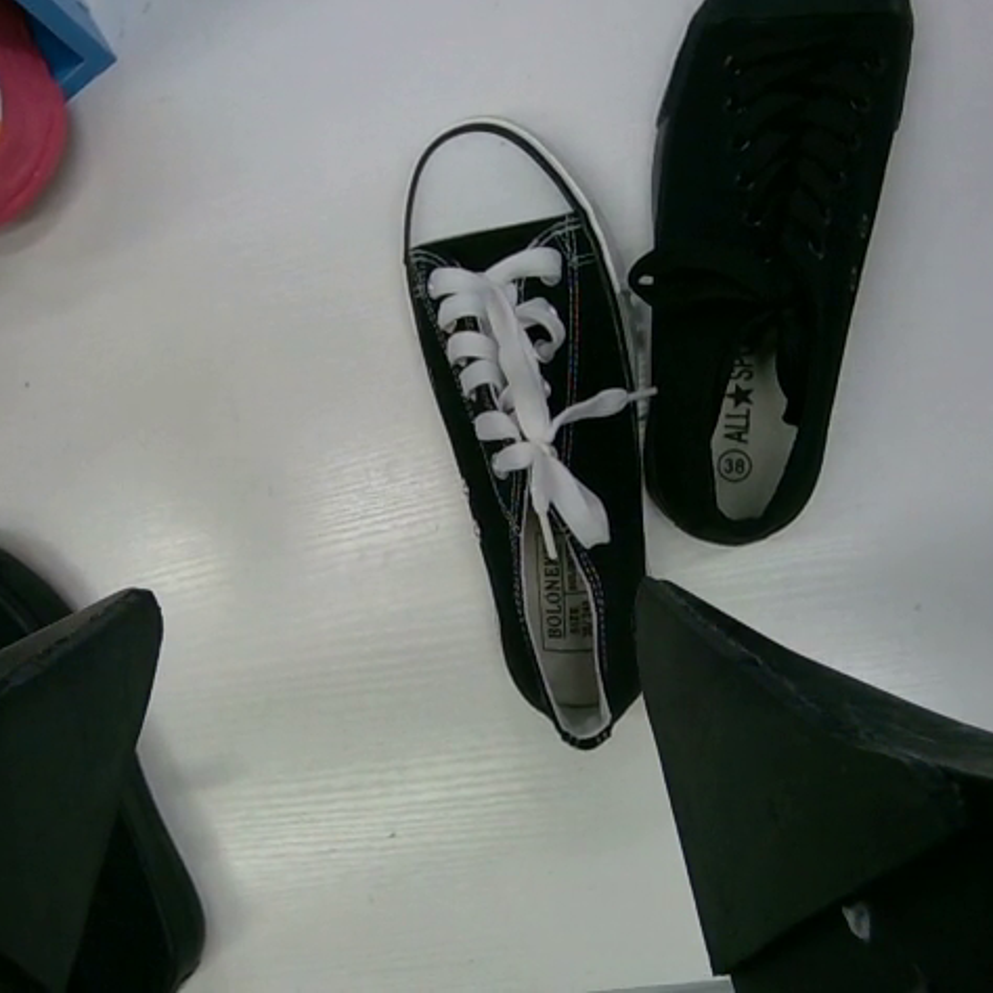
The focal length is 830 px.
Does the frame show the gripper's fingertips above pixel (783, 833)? yes
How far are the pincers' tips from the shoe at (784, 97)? 26.1 centimeters
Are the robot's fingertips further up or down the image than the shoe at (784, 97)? down
